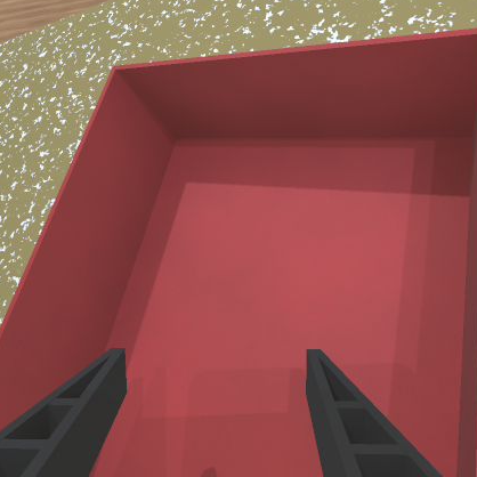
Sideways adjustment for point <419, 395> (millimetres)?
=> Right 61 millimetres.
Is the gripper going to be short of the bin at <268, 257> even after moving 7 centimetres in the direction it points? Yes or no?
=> No.
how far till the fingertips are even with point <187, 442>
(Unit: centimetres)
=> 2.2 centimetres.
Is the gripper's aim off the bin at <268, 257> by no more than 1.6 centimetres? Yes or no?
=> No.
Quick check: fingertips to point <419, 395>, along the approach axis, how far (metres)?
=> 0.008 metres.
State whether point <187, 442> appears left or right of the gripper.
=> Left.
